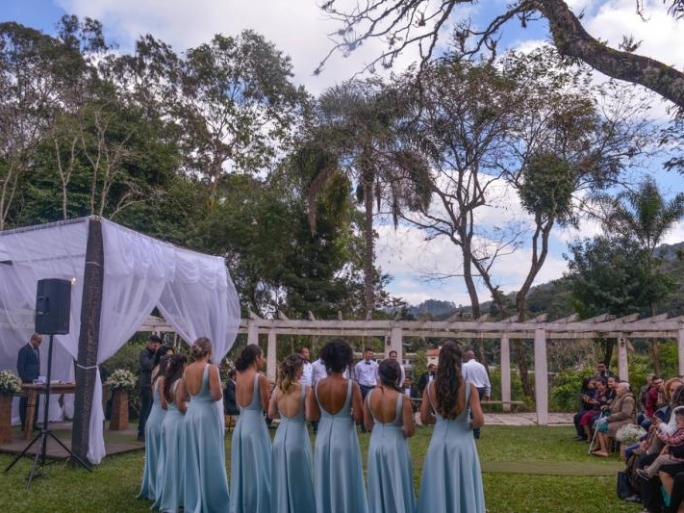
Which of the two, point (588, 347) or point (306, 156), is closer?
point (306, 156)

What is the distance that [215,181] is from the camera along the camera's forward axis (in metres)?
28.2

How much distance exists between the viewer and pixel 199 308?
9942 mm

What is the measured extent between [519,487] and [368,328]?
790 cm

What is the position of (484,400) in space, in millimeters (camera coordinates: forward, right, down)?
(16943, 3703, 3752)

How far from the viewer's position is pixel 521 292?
803 inches

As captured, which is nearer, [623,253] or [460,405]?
[460,405]

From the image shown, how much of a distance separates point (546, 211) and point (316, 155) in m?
6.83

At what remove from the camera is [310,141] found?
62.7ft

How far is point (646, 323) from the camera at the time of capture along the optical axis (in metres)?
14.5

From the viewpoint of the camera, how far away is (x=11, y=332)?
11.2 m

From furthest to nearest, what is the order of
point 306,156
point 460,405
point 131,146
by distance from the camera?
point 131,146, point 306,156, point 460,405

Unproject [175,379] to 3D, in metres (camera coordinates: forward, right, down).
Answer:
(6.24, -1.60, 1.18)

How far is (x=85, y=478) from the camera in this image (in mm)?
7301

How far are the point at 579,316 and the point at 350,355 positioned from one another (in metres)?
16.9

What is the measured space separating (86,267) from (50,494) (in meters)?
2.78

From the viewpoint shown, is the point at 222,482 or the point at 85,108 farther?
the point at 85,108

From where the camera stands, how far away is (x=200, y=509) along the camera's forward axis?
18.8ft

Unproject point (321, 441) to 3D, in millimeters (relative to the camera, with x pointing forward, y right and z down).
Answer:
(4996, -155, 1417)

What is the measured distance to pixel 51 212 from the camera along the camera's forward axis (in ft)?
74.4

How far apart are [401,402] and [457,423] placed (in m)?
0.43

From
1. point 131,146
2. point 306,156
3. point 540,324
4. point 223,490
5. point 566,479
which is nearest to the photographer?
point 223,490

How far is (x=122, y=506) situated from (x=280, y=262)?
16.9 m
